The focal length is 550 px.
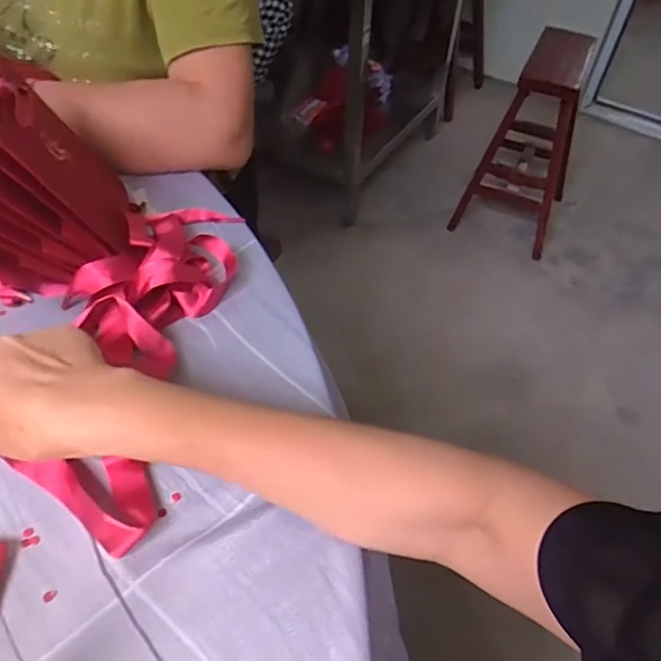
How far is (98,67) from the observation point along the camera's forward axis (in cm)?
60.3

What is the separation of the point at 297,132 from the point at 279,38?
0.267m

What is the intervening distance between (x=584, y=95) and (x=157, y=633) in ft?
8.563

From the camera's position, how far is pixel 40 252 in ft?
1.286

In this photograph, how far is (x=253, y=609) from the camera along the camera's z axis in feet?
0.937

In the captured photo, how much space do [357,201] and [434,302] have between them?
43.2 cm

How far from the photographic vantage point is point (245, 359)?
0.396 m

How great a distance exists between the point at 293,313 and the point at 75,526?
0.203 meters

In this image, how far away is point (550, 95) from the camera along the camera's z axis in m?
1.454

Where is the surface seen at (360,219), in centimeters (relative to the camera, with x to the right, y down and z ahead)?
(10.0, -35.9, 180.4)

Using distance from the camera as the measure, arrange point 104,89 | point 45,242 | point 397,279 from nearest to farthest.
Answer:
point 45,242
point 104,89
point 397,279

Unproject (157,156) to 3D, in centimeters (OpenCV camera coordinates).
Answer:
(-15.9, -16.0, 51.6)

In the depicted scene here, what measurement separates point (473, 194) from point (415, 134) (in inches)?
20.90

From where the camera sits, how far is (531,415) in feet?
4.781

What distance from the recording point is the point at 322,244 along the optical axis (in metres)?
1.901

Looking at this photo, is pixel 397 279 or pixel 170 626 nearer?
pixel 170 626

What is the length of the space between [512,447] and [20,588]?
1.420 metres

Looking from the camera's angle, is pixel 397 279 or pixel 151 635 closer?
pixel 151 635

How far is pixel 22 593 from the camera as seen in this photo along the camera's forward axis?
11.39 inches

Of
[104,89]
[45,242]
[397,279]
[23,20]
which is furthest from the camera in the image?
[397,279]

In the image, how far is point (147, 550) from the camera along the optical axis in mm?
304

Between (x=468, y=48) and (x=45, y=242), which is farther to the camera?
(x=468, y=48)

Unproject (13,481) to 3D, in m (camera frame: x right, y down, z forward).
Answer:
(-0.191, 0.091, 0.331)
